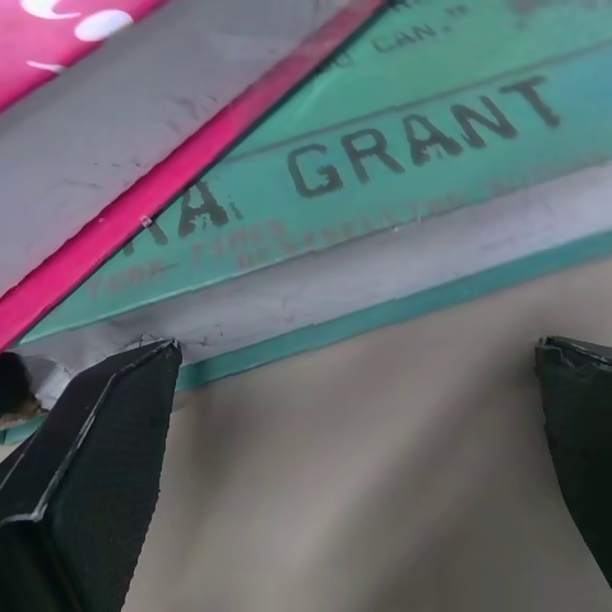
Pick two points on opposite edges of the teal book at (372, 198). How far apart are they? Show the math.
Real size ≈ 5.8 cm
Opposite edges: (329, 62), (409, 316)
Apparent size = sqrt((409 - 329)^2 + (316 - 62)^2) = 266 px
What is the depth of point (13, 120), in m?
0.076
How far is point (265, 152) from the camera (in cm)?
10.0
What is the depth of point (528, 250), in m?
0.110
